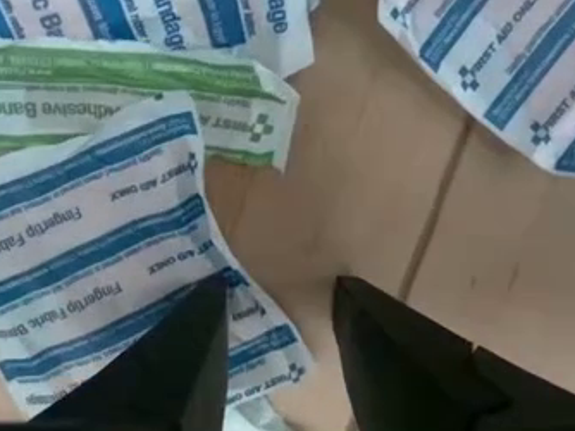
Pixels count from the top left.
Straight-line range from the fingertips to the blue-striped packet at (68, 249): 0.044 meters.
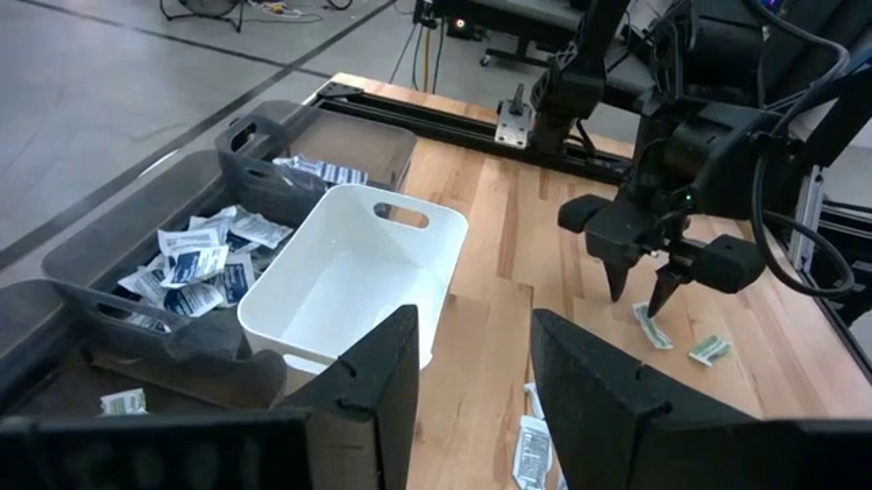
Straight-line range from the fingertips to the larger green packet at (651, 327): 0.421 meters.
